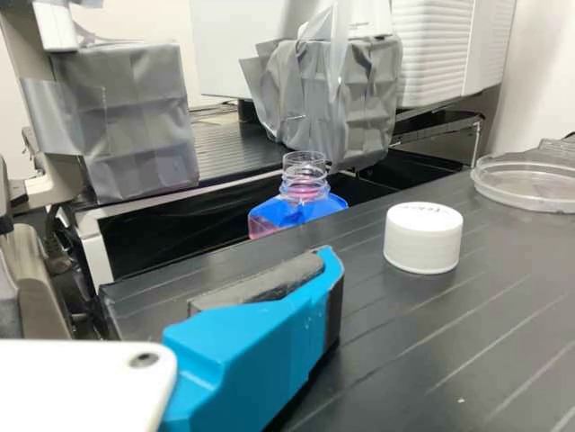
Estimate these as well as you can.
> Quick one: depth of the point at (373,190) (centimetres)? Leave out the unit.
77.5
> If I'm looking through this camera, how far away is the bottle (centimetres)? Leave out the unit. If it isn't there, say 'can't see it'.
29.5
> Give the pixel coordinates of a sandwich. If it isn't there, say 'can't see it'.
can't see it
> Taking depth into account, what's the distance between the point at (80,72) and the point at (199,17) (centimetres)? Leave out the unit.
38.5
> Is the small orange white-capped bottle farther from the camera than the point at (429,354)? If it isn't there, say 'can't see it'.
can't see it
